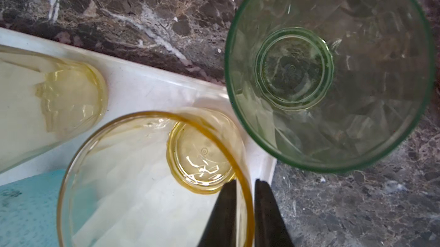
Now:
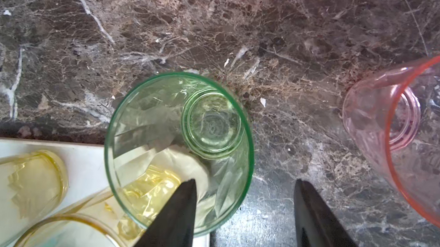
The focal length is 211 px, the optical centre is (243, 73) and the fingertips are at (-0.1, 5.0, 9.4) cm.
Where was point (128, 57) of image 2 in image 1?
out of view
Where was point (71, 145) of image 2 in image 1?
[119, 62]
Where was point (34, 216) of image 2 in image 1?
[63, 133]
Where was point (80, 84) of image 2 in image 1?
out of view
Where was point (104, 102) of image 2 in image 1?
[163, 22]
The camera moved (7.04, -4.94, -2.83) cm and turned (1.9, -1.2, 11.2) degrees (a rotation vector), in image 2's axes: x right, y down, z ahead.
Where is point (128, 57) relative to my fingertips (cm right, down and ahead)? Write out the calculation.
Same point in image 1: out of view, so can't triangulate
Depth ≈ 21.4 cm
Right of the camera = (x - centre x) * depth / focal length = (128 - 243) * 21.4 / 211 = -11.7 cm
Down from the camera = (y - centre y) * depth / focal length = (57 - 73) * 21.4 / 211 = -1.6 cm
Offset = (right, down, depth) - fingertips = (-11.7, -1.6, 21.4) - (-0.1, 5.0, 9.4) = (-11.6, -6.6, 12.0) cm
Would closing now pinch that exact spot? no
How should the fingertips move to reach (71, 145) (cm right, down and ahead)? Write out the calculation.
Same point in image 1: (119, 62)
Lens distortion: small
Without the rotation = (119, 62) rotated by (-1.9, 1.2, -11.2) degrees = (126, 93)
Disparity in x = 126 - 71 = 55 px
Pixels from centre = 126 - 243 = -117 px
Depth = (focal length * move right - pixels from centre * move ahead) / disparity = (211 * 7.04 - (-117) * (-2.83)) / 55 = (1485.44 - 331.11) / 55 = 1154.33 / 55 = 21.0 cm
Right of the camera ≈ -17.2 cm
Down from the camera ≈ 6.8 cm
Offset = (right, down, depth) - fingertips = (-17.2, 6.8, 21.0) - (-0.1, 5.0, 9.4) = (-17.1, 1.8, 11.6) cm
Would closing now pinch that exact spot? no
